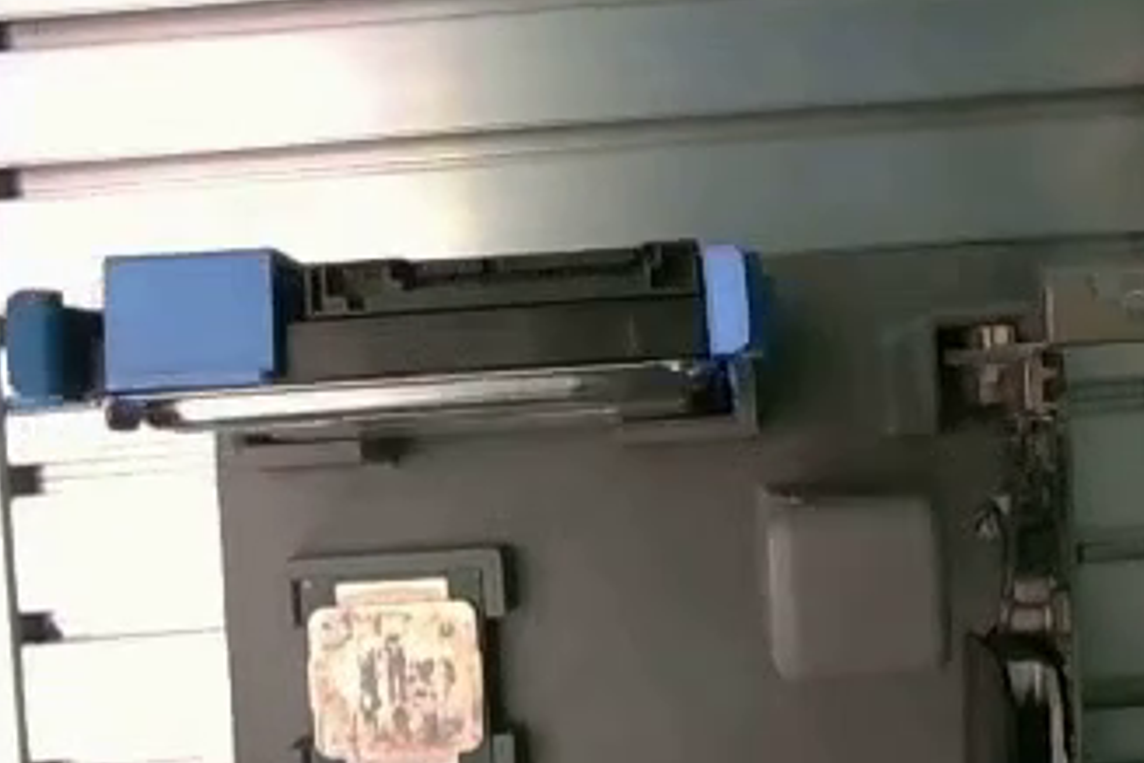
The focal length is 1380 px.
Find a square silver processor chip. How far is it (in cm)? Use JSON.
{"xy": [400, 705], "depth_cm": 34.6}
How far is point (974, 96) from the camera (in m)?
0.369
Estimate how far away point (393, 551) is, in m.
0.354
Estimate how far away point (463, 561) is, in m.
0.350
